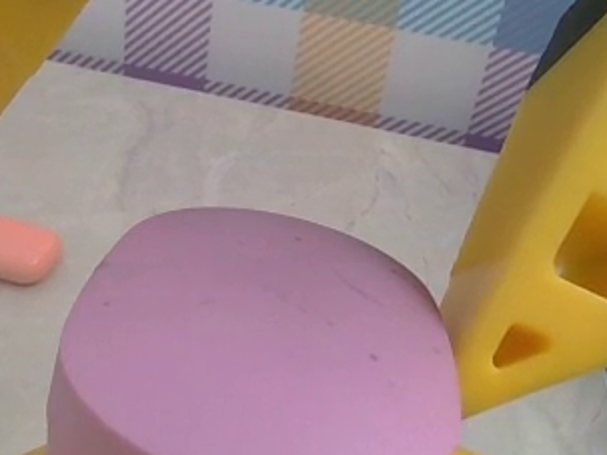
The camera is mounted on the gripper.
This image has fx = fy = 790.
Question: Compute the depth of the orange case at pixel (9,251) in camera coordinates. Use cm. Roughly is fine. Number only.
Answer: 47

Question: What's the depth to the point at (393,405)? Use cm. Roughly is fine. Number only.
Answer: 7

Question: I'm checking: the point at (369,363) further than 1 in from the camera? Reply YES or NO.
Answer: YES

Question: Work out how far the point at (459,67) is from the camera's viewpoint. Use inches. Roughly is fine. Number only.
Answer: 29

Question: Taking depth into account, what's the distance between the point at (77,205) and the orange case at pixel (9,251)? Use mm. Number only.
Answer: 90

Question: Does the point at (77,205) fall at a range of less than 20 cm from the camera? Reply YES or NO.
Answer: NO

